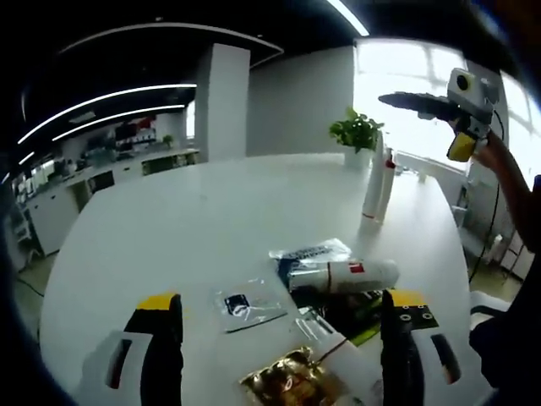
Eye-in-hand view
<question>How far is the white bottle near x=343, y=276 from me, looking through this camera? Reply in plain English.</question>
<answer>0.164 metres, roughly.</answer>
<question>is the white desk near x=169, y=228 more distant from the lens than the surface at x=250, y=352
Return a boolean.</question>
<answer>True</answer>
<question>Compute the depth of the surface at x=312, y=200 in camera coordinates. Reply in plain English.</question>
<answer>Estimated at 0.439 metres.</answer>
